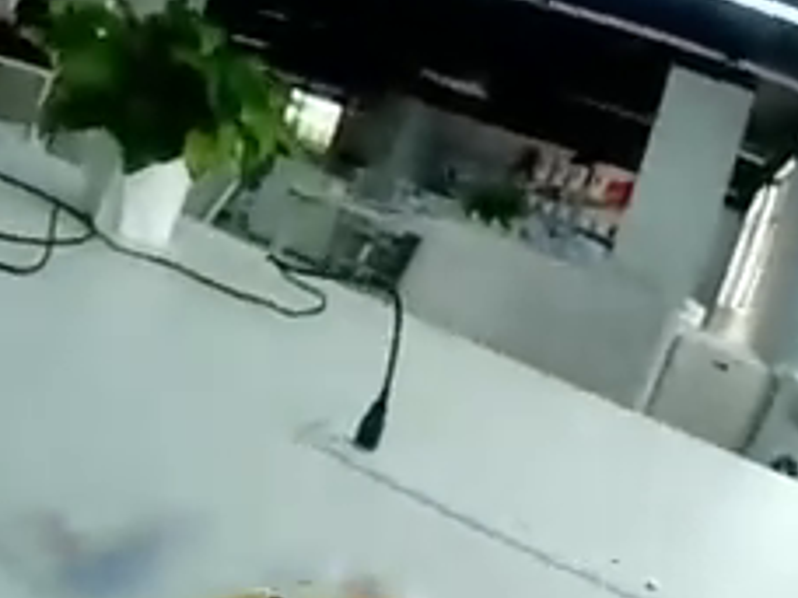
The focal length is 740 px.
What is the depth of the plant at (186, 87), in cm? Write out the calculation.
Real span ~ 29.5 cm
Opposite edges: (54, 81), (285, 92)
Span in the image = sqrt((285 - 54)**2 + (92 - 81)**2) = 231 px
Depth = focal length * real span / span in the image = 740 * 29.5 / 231 = 94.5 cm
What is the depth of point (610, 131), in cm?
483.5
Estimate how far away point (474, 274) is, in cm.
119.0
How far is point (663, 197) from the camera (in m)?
4.699
